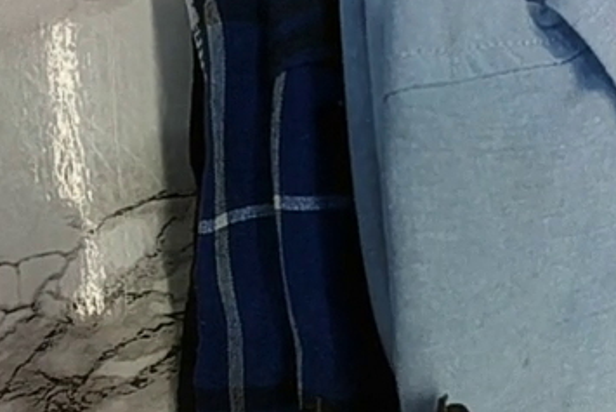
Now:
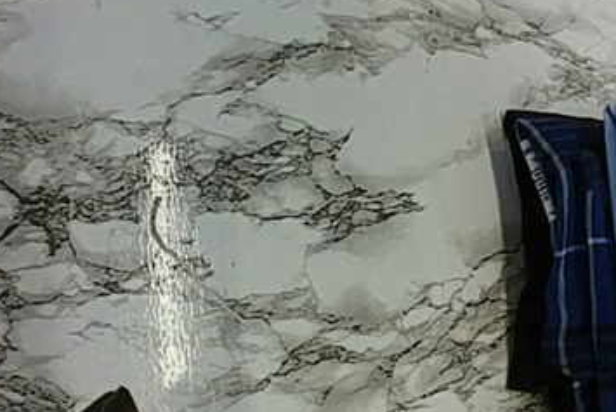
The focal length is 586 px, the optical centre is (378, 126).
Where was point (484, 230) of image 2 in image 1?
[121, 152]
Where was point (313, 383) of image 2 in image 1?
out of view
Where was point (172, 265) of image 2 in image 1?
out of view
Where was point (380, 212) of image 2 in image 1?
out of view
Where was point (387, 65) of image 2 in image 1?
out of view
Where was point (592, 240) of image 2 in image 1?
[280, 202]
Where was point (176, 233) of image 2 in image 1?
out of view
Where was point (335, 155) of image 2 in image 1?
out of view
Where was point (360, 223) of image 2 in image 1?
out of view
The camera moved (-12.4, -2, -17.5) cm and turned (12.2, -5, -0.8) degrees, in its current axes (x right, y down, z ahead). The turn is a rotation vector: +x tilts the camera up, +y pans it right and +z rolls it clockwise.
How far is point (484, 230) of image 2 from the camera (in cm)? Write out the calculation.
Same point in image 1: (121, 152)
Lens distortion: too large to triangulate
Depth: about 33.6 cm
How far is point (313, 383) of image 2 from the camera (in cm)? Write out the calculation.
Same point in image 1: out of view, so can't triangulate
Depth: about 26.1 cm
